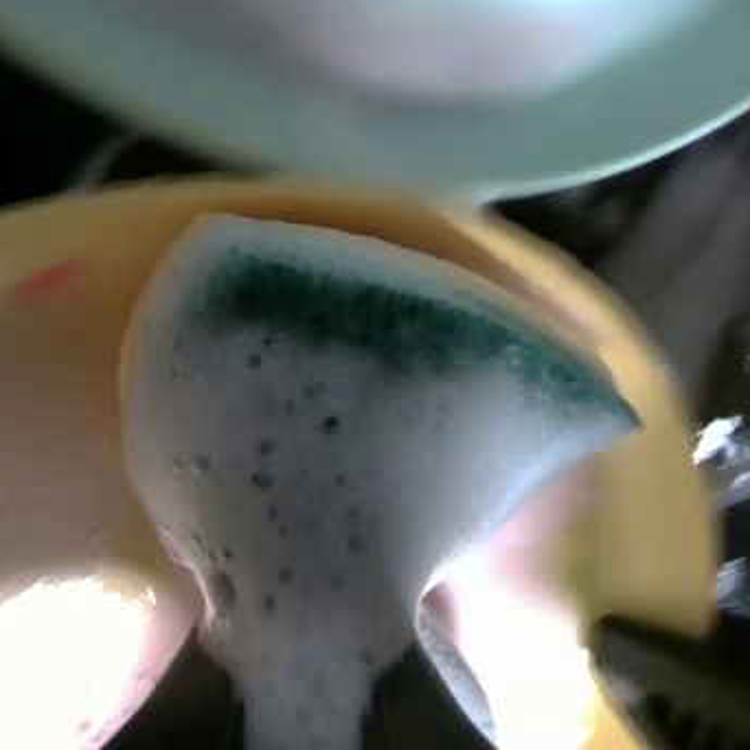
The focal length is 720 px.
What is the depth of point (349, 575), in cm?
7.1
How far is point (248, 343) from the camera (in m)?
0.074
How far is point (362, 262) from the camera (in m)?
0.077
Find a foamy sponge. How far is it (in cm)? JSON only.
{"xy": [362, 406], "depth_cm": 7.5}
